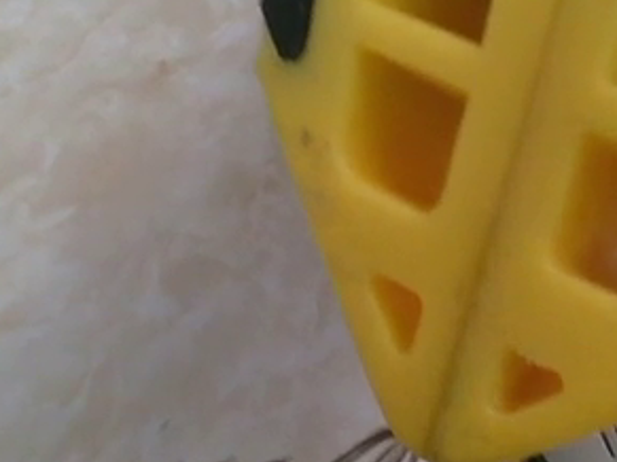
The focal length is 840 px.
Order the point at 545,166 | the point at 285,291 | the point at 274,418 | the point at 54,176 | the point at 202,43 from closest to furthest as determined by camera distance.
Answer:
the point at 545,166
the point at 274,418
the point at 285,291
the point at 54,176
the point at 202,43

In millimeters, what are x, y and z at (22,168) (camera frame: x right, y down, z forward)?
(-117, -25, 363)

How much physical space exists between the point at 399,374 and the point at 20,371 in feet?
0.846

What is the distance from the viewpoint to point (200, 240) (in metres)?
0.319

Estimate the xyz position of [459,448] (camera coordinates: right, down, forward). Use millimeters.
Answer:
(12, 17, 65)

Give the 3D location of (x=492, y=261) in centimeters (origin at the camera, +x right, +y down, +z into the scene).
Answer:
(1.3, 0.2, 5.9)

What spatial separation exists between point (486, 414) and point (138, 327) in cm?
24.9

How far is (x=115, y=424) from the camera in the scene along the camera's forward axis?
278mm

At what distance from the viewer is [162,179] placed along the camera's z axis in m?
0.343

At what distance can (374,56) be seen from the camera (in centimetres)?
6.4

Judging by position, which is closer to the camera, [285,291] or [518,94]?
[518,94]

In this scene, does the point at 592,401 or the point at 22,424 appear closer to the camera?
the point at 592,401

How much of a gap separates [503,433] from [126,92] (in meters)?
0.340

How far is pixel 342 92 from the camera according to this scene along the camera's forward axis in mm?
65

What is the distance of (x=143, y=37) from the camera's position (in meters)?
0.402

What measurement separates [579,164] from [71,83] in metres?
0.364

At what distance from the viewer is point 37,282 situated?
1.060ft

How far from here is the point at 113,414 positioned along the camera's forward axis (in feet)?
0.921

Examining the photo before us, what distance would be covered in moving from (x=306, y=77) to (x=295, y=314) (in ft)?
0.743

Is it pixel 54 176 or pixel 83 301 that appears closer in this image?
pixel 83 301

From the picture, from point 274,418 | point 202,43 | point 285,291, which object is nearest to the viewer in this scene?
point 274,418

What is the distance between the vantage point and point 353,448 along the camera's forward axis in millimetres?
241
